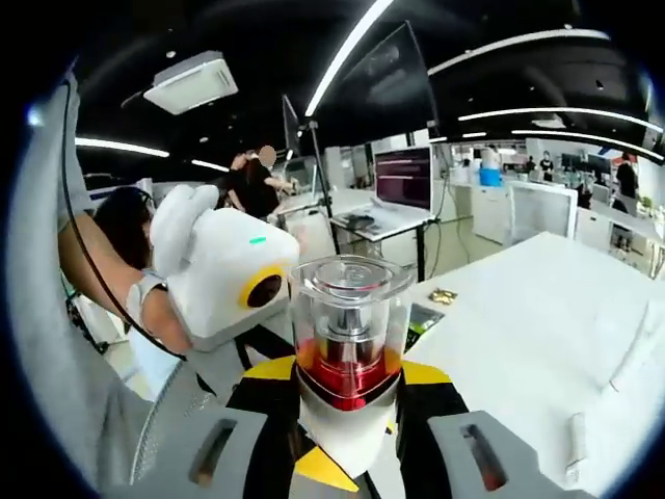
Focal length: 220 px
(1) The spot at pixel (493, 395) and the spot at pixel (515, 163): which of them is farther from the lens?
Solution: The more distant is the spot at pixel (515, 163).
(2) Give me the range from the camera to the spot at pixel (448, 410).
Solution: It's roughly 6 cm from the lens.
(3) Range to the spot at pixel (404, 238)?
Solution: That's 213 cm.
(4) Looking at this photo, is the spot at pixel (342, 224) farther from the camera than the spot at pixel (480, 139)? (Y/N)
Solution: N
